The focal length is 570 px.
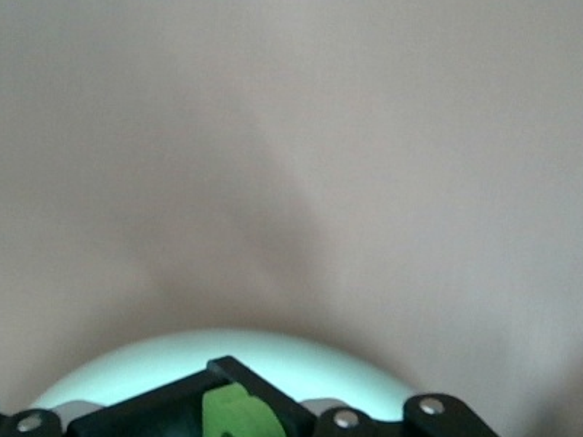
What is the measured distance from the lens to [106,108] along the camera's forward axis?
7.88 inches

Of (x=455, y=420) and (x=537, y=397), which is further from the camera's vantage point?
(x=537, y=397)

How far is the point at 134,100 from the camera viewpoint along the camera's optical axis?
0.654ft

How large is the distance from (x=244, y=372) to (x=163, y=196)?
0.283 feet

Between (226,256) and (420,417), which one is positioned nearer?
(420,417)

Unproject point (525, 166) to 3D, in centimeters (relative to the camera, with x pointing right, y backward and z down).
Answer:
(8.1, -19.9, -1.9)

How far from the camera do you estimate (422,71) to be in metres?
0.196

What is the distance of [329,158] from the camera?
0.659 feet

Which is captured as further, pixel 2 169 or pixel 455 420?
pixel 2 169

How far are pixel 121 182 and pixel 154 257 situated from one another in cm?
3.1

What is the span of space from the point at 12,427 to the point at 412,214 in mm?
143

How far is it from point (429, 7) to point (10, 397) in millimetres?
213

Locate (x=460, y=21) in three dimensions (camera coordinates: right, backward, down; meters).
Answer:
(0.058, -0.193, -0.068)

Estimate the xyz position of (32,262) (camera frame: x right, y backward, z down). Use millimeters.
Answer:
(-98, -209, 16)

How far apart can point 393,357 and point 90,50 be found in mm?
157

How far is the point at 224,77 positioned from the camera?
0.648 feet

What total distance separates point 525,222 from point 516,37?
0.065 metres

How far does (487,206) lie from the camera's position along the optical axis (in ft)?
0.662

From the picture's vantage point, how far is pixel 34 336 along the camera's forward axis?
0.214 m

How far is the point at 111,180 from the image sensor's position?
0.669 feet

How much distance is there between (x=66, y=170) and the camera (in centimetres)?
20.4
